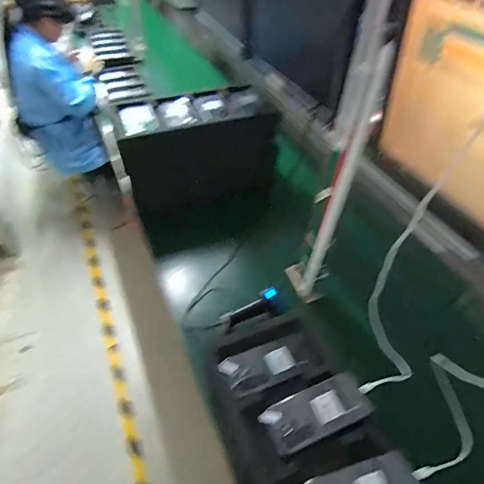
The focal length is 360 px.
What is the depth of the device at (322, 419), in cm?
60.2
